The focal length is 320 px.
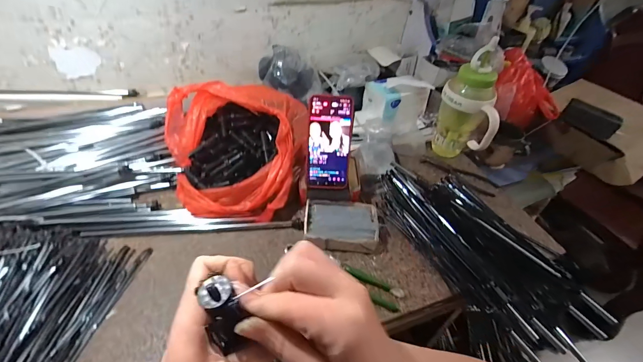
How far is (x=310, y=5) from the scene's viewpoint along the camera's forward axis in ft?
2.57

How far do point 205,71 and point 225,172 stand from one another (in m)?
0.34

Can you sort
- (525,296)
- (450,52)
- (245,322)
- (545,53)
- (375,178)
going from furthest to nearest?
(545,53) → (450,52) → (375,178) → (525,296) → (245,322)

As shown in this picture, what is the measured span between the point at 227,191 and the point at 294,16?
49.4cm

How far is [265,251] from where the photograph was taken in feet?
1.82

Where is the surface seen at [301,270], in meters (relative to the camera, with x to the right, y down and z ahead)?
(-0.012, 0.053, 0.192)

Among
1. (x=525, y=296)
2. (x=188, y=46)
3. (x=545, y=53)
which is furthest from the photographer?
(x=545, y=53)

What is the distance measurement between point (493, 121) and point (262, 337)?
64.1 cm

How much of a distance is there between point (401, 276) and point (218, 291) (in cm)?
41.6

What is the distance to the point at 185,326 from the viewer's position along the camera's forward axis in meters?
0.19

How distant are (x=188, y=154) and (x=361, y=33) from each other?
578 millimetres

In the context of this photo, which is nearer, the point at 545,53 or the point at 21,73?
the point at 21,73

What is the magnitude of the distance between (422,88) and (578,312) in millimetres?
554

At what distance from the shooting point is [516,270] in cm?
52.7

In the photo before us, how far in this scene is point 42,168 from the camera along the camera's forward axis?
58.9cm

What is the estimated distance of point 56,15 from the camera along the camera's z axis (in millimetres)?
618

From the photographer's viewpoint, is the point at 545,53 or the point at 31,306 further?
the point at 545,53

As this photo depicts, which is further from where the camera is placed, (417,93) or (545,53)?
(545,53)

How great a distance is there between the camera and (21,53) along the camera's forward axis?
24.88 inches

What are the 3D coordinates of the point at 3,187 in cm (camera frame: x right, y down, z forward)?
(-55.5, 1.2, 55.9)

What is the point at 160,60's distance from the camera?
0.74 metres

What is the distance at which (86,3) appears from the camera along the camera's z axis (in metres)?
0.62

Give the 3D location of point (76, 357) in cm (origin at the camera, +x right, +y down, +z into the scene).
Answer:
(-31.8, 22.9, 41.6)
